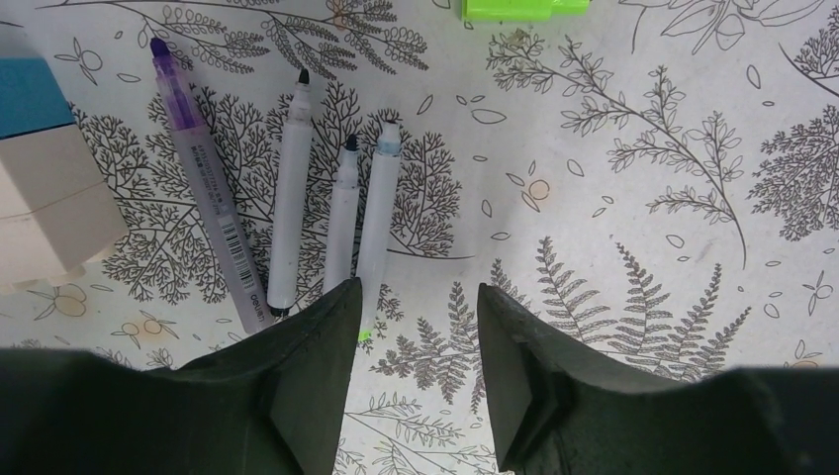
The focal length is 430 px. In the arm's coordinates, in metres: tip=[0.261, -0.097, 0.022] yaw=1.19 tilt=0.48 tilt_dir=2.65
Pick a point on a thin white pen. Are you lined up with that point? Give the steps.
Thin white pen: at (289, 203)
Going straight down, the gripper lands at: (413, 277)
Gap right in the picture ~ -0.041 m
Gap up in the picture ~ 0.033 m
Picture right, in the arm's axes = (cos(yaw), sin(yaw)) = (cos(1.19), sin(1.19)) = (0.372, 0.928)
Picture up, in the arm's axes = (-sin(yaw), cos(yaw)) = (-0.928, 0.372)
Move = gap right * picture right + gap up * picture up = -0.041 * (0.372, 0.928) + 0.033 * (-0.928, 0.372) = (-0.046, -0.026) m
New position = tip + move = (0.261, -0.097) + (-0.046, -0.026) = (0.215, -0.123) m
Distance to move = sqrt((-0.046)**2 + (-0.026)**2) = 0.053 m
Lined up (within 0.02 m)? 0.053 >= 0.02, so no
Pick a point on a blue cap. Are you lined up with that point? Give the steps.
Blue cap: at (33, 103)
Going straight down, the gripper lands at: (413, 277)
Gap right in the picture ~ -0.109 m
Gap up in the picture ~ 0.065 m
Picture right, in the arm's axes = (cos(yaw), sin(yaw)) = (cos(1.19), sin(1.19)) = (0.372, 0.928)
Picture up, in the arm's axes = (-sin(yaw), cos(yaw)) = (-0.928, 0.372)
Move = gap right * picture right + gap up * picture up = -0.109 * (0.372, 0.928) + 0.065 * (-0.928, 0.372) = (-0.101, -0.077) m
New position = tip + move = (0.261, -0.097) + (-0.101, -0.077) = (0.160, -0.174) m
Distance to move = sqrt((-0.101)**2 + (-0.077)**2) = 0.127 m
Lined up (within 0.02 m)? 0.127 >= 0.02, so no
